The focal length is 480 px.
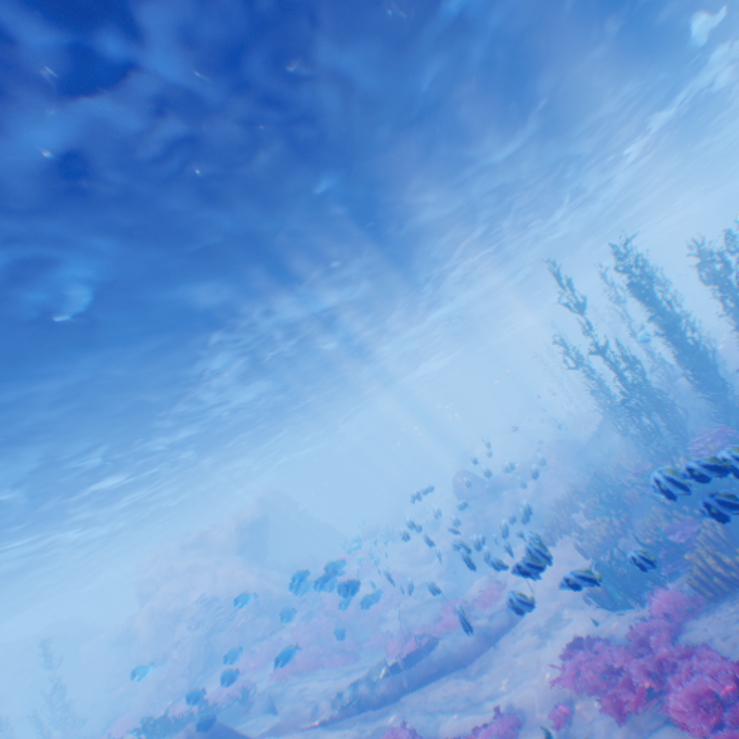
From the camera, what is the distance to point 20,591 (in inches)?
1455

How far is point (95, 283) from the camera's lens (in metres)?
11.4

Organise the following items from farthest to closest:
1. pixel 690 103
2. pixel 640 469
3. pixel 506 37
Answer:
1. pixel 690 103
2. pixel 640 469
3. pixel 506 37

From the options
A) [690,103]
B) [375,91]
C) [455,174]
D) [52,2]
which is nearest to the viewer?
[52,2]

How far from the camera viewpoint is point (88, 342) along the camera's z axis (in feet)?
43.7

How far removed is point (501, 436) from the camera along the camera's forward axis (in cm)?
4465

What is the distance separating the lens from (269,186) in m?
11.7

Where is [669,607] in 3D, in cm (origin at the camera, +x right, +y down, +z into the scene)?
(612, 485, 882)

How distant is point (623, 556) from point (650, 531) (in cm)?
100

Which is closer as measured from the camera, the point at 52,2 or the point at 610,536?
the point at 52,2

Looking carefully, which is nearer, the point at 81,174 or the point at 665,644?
the point at 665,644

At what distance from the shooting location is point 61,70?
7293 mm

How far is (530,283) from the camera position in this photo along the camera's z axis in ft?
131

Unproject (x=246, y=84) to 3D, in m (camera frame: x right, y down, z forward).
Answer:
(-2.09, -4.92, 8.97)

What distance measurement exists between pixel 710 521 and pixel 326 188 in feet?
41.1

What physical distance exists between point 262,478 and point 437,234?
43399 millimetres

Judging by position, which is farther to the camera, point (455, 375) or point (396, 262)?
point (455, 375)

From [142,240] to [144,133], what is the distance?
2.76 metres

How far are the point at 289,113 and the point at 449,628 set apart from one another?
14.0 metres

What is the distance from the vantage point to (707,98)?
22895mm

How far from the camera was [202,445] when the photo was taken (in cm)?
2866

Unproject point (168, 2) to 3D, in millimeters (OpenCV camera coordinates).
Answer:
(-2694, -4977, 7227)

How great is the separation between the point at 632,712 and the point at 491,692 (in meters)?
4.30
